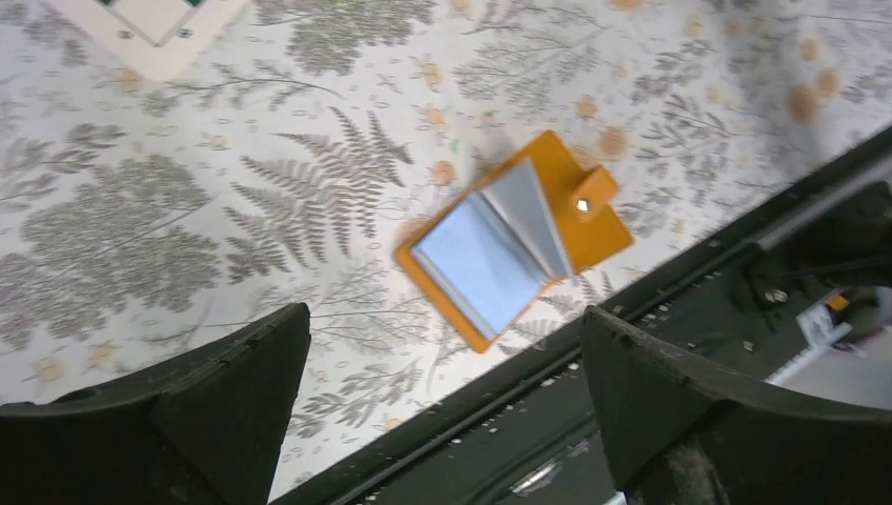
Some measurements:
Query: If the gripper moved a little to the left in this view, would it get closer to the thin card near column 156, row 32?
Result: Yes
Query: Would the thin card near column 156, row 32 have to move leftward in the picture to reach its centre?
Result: No
